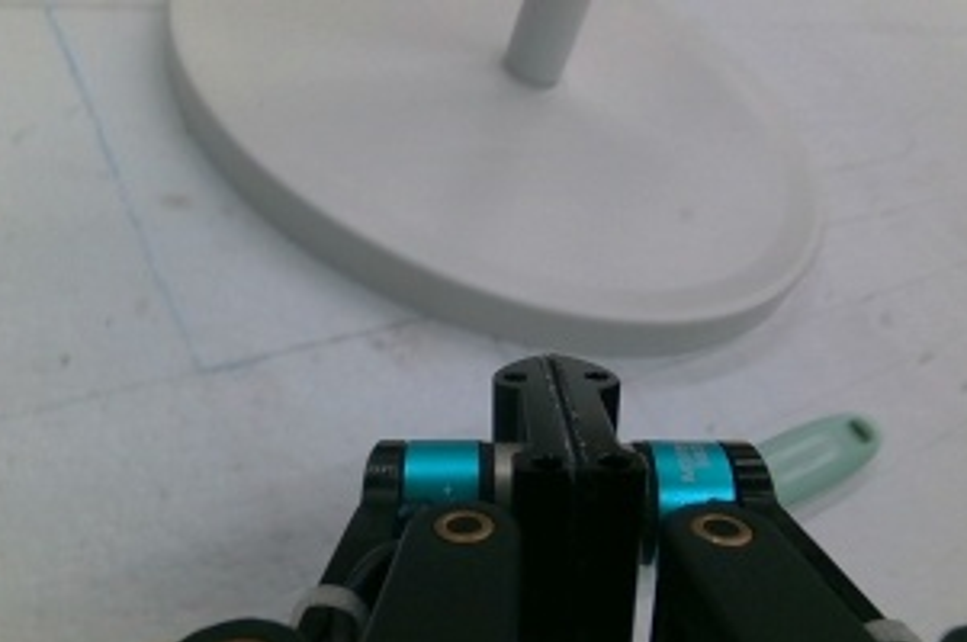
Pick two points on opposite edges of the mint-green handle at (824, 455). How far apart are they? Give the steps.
Real size ≈ 1.6 cm
Edge pixels: (811, 421), (835, 483)
Size in pixels = √((835 − 811)² + (483 − 421)²) = 66 px
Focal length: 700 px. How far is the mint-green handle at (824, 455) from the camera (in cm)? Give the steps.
Depth = focal length × real size ÷ size in pixels = 700 × 1.6 ÷ 66 = 17.0 cm
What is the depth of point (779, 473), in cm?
15.8
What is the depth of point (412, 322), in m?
0.158
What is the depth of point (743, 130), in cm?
24.2
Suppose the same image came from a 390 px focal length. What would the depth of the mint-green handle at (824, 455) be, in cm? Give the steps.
Depth = focal length × real size ÷ size in pixels = 390 × 1.6 ÷ 66 = 9.5 cm
